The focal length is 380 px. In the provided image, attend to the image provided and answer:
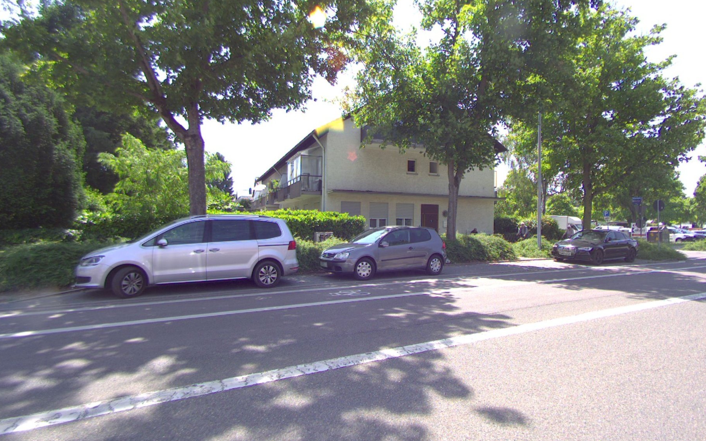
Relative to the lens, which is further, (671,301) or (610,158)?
(610,158)

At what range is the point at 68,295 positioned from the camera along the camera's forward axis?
8022 millimetres

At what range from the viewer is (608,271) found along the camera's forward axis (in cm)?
1205

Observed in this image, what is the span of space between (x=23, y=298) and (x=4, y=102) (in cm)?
750

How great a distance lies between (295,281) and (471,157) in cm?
940

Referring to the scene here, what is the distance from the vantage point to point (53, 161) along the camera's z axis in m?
12.4

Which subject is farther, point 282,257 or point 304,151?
point 304,151

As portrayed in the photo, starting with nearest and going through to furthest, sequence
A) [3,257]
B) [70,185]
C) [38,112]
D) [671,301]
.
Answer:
[671,301] < [3,257] < [38,112] < [70,185]

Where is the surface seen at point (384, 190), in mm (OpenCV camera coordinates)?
(1805, -1661, 22319)

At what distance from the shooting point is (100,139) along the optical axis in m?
23.9

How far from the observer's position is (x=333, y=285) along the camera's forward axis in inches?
370

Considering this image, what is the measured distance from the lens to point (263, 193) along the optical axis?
37.2 meters

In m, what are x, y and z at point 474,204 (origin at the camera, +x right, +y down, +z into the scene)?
(8.30, -1.09, 25.96)

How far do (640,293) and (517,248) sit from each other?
11.1 meters

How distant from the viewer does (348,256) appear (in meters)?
10.5

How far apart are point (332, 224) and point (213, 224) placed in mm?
9005

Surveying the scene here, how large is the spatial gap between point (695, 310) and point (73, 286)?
1228 cm

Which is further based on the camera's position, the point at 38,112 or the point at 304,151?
the point at 304,151

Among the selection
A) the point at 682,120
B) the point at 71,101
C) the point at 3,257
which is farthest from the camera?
the point at 682,120

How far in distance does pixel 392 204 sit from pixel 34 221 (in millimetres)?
16900

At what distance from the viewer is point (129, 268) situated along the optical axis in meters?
8.04

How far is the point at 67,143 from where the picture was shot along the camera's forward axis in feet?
45.2

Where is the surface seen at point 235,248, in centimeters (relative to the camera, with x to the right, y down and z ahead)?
(-273, 62, 899)
